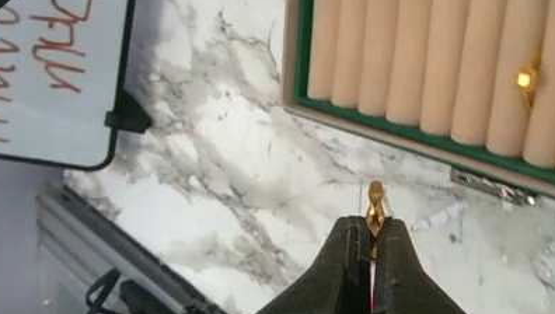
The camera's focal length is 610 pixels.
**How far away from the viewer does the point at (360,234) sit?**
5.1 inches

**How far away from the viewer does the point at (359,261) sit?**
4.3 inches

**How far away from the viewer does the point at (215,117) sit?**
17.7 inches

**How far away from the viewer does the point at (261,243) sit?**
17.0 inches

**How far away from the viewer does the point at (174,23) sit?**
18.5 inches

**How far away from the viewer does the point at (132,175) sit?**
22.0 inches

